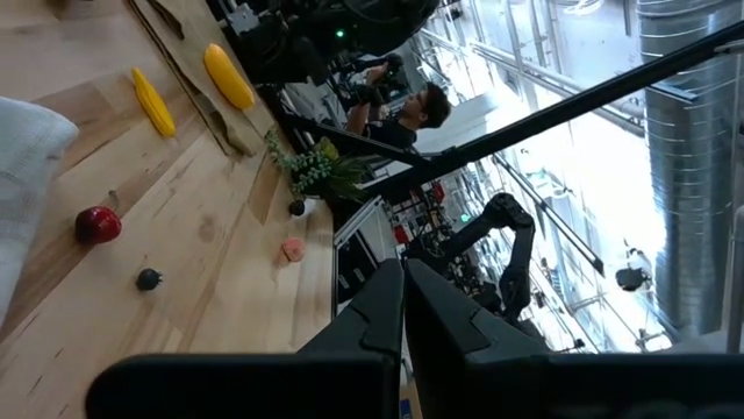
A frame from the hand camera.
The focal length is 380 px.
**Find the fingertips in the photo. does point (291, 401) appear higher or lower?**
lower

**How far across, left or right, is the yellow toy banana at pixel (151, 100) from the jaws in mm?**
216 to the left

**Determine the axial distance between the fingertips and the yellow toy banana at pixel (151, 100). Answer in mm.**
262

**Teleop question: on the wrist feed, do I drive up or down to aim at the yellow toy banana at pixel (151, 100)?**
up

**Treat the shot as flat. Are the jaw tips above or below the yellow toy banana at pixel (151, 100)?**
below

